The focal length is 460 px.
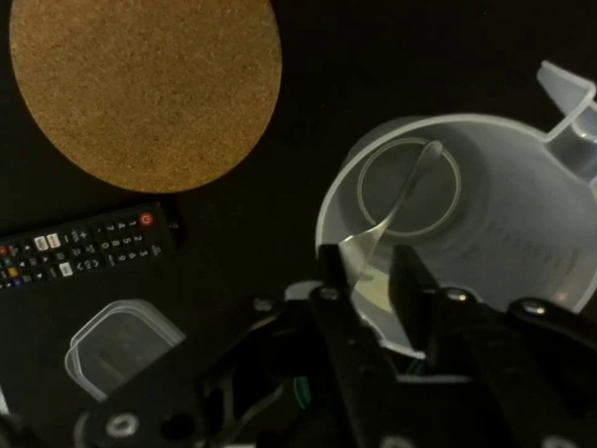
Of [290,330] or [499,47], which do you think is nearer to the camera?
[290,330]

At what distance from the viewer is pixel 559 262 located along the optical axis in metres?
0.244

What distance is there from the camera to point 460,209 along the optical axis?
1.093 feet

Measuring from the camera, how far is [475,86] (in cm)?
30.9

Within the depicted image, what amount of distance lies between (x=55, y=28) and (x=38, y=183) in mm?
112

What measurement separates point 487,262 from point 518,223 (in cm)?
3.5

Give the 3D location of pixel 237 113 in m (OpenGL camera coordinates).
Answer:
(-0.042, 0.076, -0.311)

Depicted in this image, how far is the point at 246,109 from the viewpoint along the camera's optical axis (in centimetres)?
31.1

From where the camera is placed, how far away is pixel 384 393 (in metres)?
0.082

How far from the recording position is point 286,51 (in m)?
0.305

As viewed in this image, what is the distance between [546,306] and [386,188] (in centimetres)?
21.4

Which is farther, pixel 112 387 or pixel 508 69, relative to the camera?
pixel 112 387

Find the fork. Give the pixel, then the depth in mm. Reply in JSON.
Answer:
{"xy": [405, 190], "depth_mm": 325}

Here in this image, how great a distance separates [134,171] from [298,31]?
0.491 feet

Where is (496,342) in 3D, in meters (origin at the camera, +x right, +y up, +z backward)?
(0.043, -0.026, -0.101)

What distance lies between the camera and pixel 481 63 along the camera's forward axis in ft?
1.000

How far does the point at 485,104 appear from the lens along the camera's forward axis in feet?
1.027

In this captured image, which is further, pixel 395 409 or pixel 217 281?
pixel 217 281
